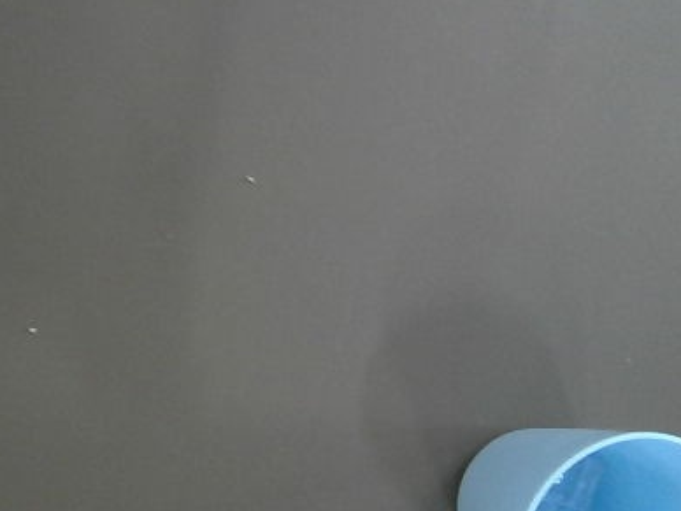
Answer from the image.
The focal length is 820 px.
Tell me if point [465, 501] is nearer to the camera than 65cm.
yes
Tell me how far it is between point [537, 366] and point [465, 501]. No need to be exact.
around 6cm
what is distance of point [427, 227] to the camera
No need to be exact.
around 31cm
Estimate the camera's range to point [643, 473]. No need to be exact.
around 28cm
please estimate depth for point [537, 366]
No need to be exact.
around 32cm
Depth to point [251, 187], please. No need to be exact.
around 30cm
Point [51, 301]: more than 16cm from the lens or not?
yes
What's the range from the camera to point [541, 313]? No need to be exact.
around 32cm
